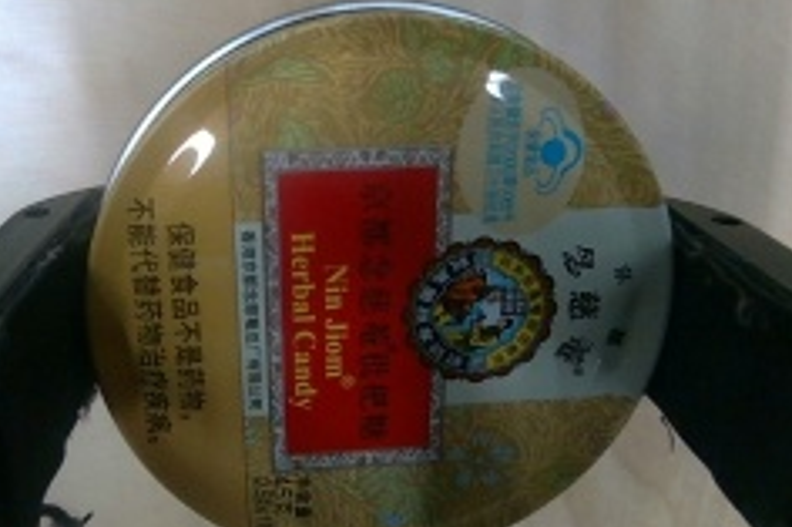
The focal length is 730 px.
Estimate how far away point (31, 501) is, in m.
0.07
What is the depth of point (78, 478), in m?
0.16
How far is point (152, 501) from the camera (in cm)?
16.3
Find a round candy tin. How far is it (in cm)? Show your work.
Position in the image: (380, 263)
Edges: (92, 281), (669, 281)
Size in the image = 669 - 92 = 577 px
Physical size ≈ 6.7 cm
Depth = focal length × physical size / size in the image = 730 × 6.7 / 577 = 8.5 cm
